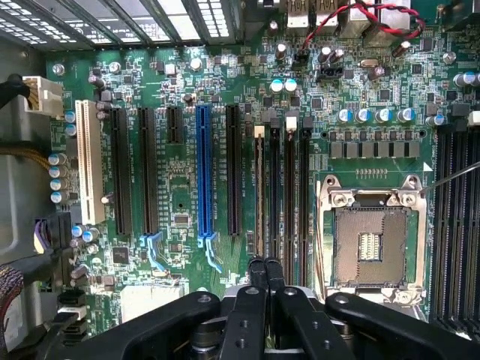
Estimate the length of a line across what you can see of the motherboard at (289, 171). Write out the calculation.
Real size ≈ 27.0 cm
Endpoints: (52, 183), (436, 164)
Size in pixels = sqrt((436 - 52)^2 + (183 - 164)^2) = 384 px
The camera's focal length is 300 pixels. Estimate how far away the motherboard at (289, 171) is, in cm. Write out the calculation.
Distance = focal length * real size / size in pixels = 300 * 27.0 / 384 = 21.1 cm
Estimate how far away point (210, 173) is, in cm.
20.6
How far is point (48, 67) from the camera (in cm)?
21.1
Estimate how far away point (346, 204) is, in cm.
20.4
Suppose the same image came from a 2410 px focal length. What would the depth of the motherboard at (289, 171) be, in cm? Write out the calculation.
Distance = focal length * real size / size in pixels = 2410 * 27.0 / 384 = 169.5 cm
